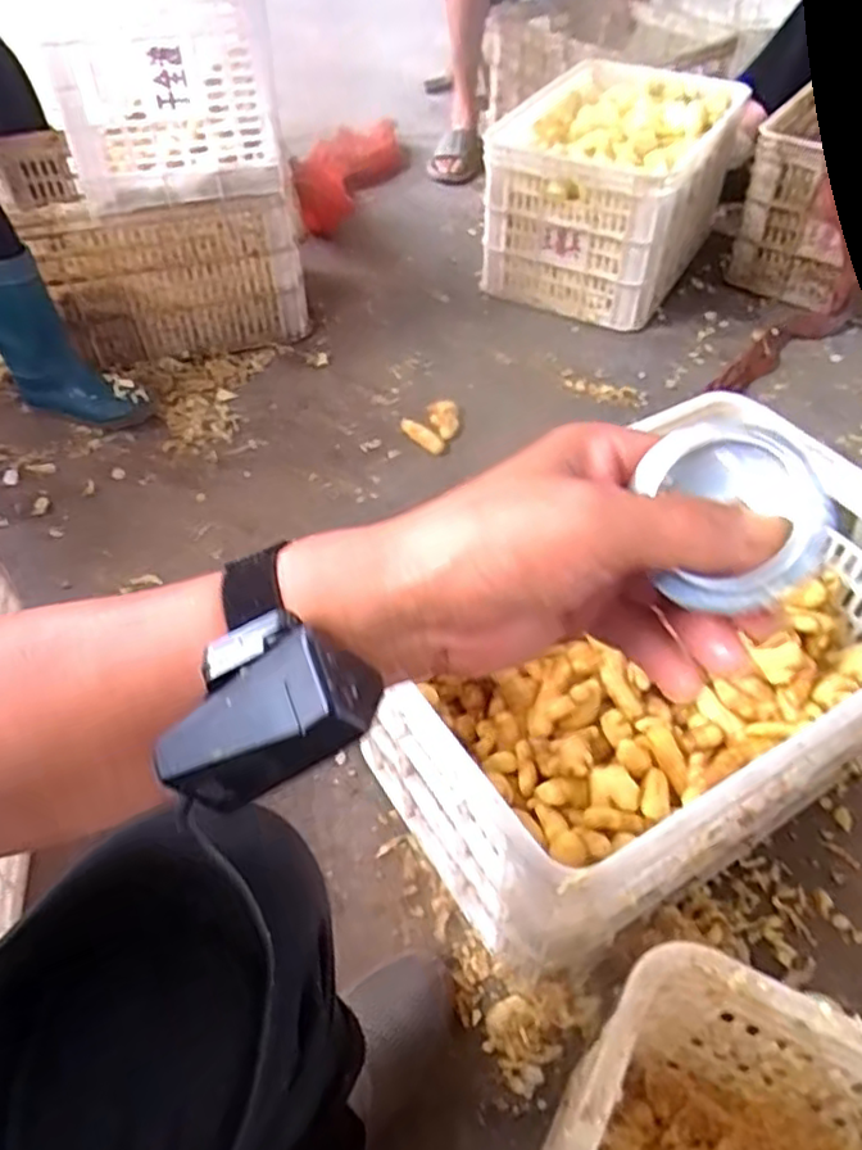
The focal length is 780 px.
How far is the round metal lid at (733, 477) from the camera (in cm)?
24.5
